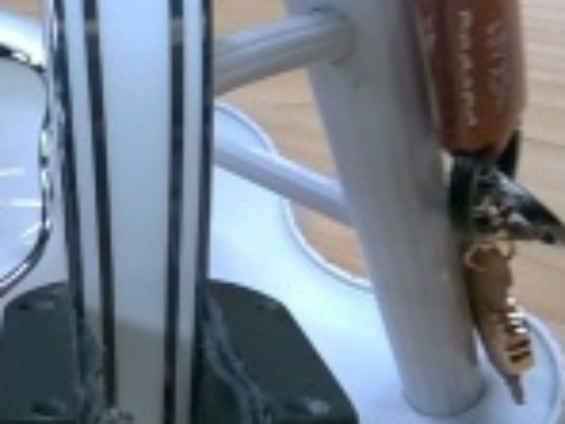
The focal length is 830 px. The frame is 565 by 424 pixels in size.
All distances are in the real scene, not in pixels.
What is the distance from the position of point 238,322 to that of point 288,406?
0.055ft

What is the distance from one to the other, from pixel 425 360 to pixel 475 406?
25 millimetres

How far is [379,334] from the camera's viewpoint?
24.7cm

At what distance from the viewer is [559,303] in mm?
254

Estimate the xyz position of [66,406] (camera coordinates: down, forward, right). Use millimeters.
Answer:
(18, 73, -19)

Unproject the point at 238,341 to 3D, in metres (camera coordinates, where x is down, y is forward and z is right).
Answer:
(0.014, 0.088, -0.005)

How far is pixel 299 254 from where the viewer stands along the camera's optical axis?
27.6 centimetres

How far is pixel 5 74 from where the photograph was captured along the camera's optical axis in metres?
0.258

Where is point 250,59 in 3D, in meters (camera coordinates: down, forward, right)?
(-0.019, 0.108, -0.005)

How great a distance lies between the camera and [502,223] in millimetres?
173

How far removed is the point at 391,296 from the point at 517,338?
0.028m

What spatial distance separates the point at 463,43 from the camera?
14.0cm

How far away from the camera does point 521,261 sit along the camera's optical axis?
26.8cm

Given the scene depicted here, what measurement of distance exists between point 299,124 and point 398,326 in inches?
5.88

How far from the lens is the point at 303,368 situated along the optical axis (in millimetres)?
84

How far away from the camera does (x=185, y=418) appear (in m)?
0.092

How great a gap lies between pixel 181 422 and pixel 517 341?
11.9cm
